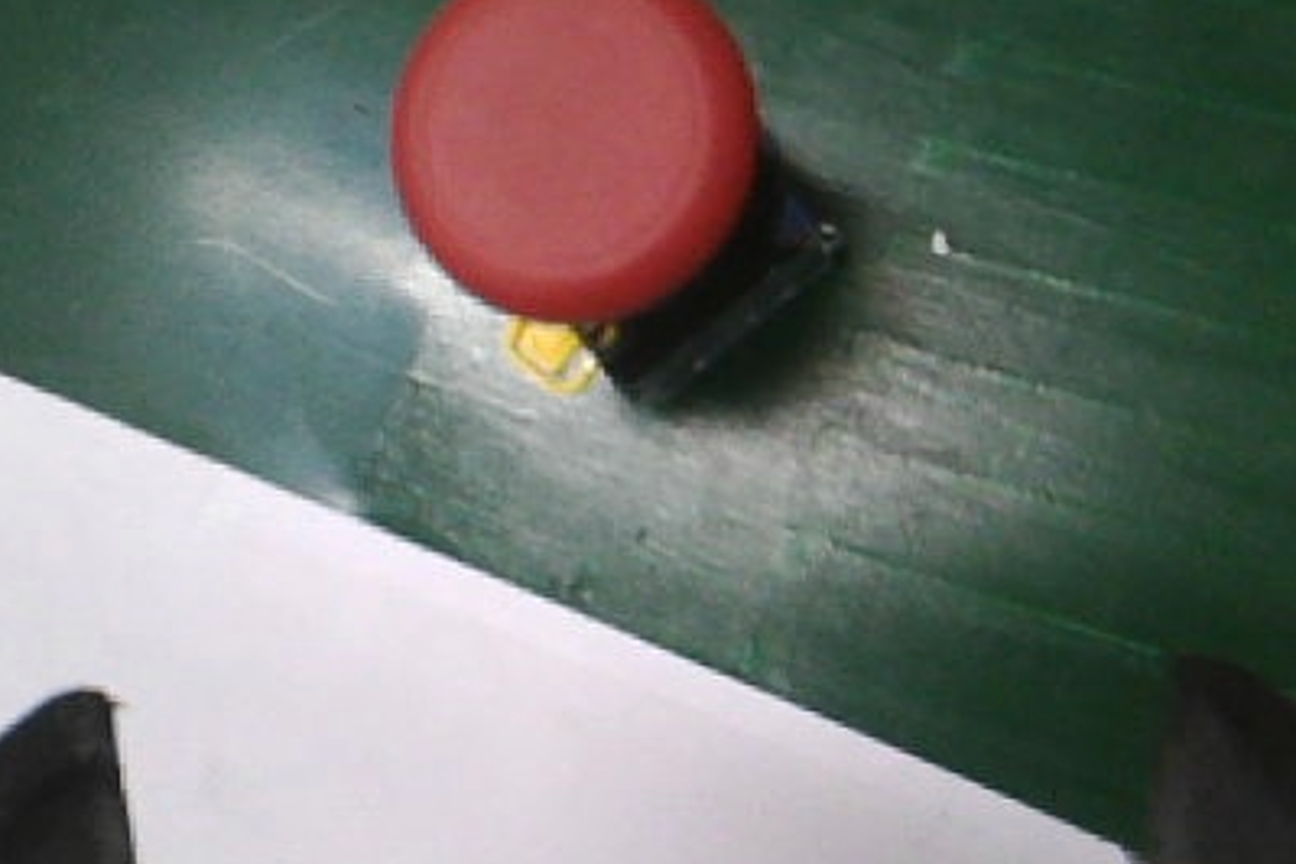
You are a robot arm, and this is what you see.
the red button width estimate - 0.04 metres
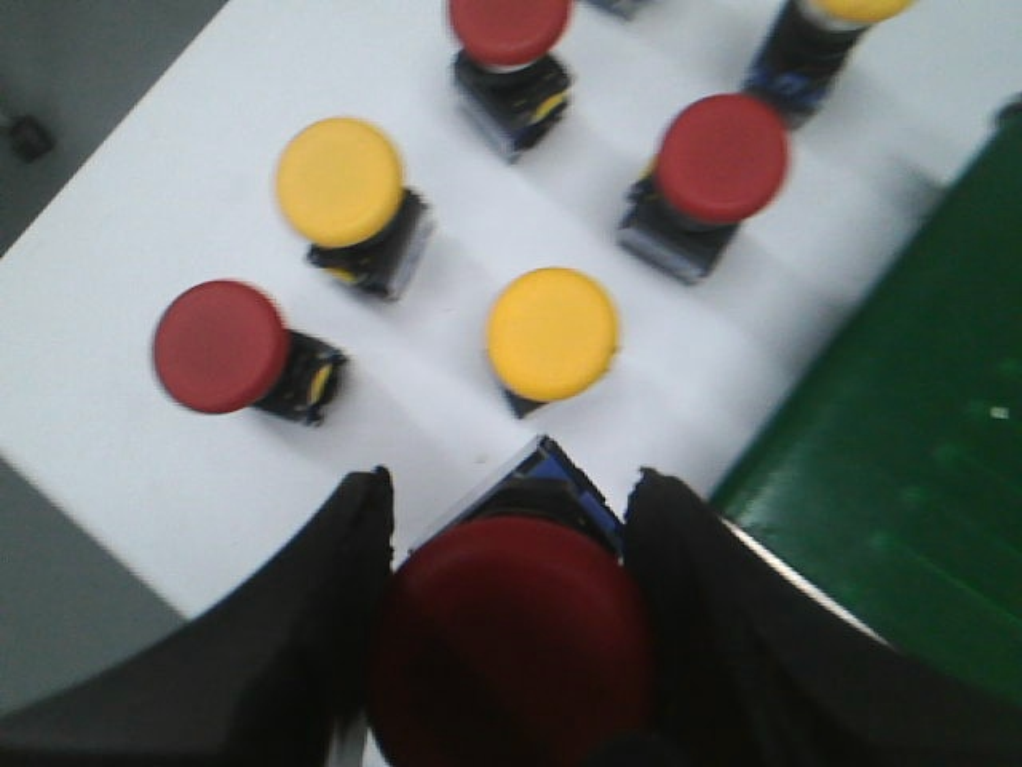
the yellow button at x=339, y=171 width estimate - 0.04 metres
